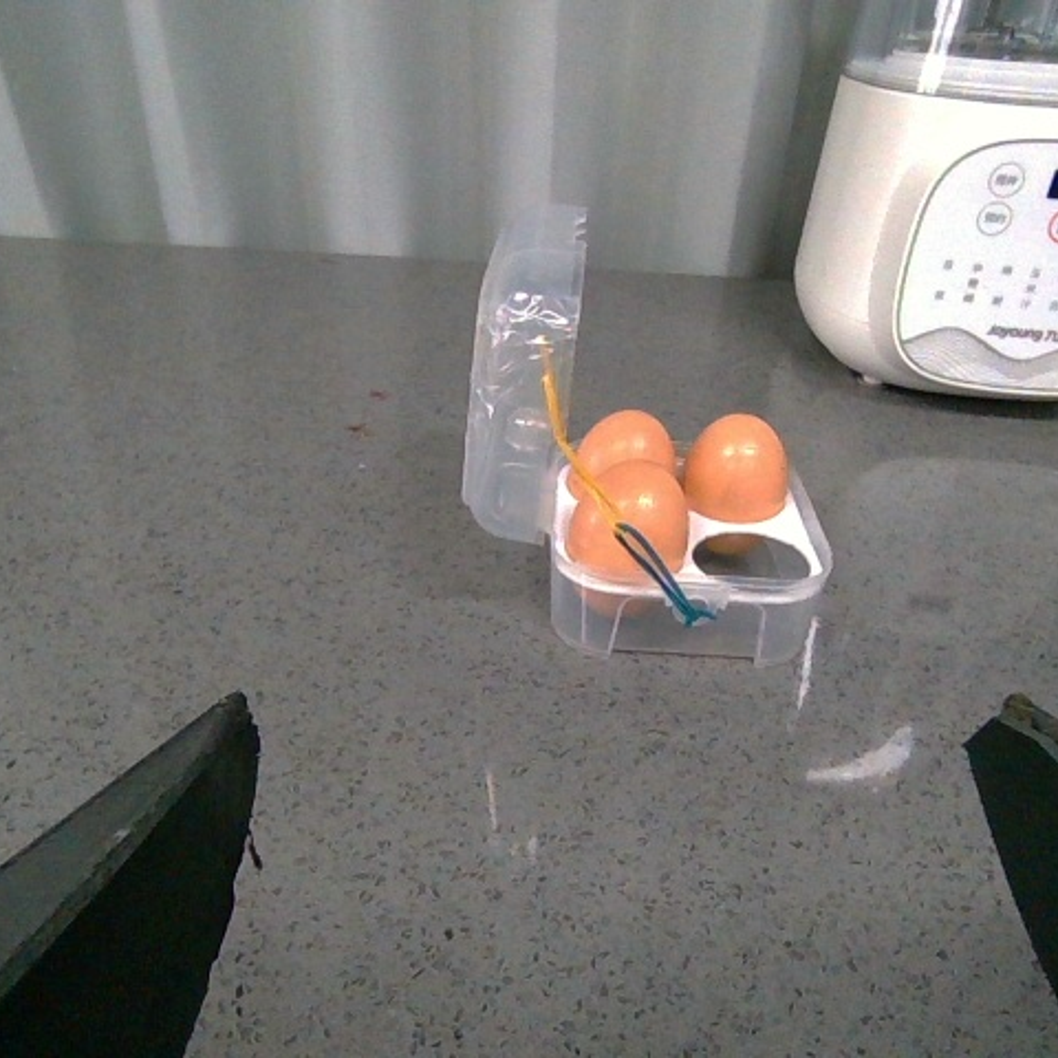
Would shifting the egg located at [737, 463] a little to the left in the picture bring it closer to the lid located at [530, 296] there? Yes.
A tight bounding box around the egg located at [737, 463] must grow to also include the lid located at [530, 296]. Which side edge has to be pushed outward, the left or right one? Left.
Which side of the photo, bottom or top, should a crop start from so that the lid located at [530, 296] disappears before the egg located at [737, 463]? Top.
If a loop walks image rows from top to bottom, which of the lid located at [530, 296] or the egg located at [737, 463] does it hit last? The egg.
